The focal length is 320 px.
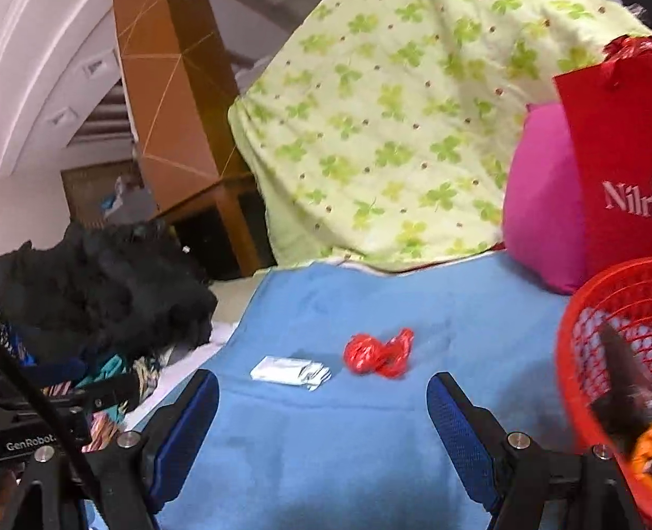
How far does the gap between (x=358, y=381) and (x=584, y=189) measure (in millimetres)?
413

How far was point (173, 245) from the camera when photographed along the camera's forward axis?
3.795 feet

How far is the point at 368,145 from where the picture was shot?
3.554 ft

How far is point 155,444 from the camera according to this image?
0.229 ft

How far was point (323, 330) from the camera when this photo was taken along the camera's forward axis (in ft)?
2.15

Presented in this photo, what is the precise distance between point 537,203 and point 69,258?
4.001ft

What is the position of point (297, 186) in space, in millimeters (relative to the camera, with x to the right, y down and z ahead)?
(-100, -280, 1127)

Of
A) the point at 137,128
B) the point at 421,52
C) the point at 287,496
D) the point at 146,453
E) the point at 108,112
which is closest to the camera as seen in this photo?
the point at 146,453

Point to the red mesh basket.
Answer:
[577,335]

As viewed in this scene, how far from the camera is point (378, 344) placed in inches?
17.14

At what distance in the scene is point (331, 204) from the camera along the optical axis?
3.534 ft

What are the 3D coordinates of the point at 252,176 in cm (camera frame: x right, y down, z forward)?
(-30.0, -36.7, 128.3)

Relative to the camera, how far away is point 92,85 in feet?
7.60

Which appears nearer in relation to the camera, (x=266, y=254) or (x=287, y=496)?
(x=287, y=496)

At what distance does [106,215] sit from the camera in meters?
3.82

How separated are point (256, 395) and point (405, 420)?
0.851 feet

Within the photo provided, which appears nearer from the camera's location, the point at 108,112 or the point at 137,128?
the point at 137,128

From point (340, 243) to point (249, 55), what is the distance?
3.66 meters
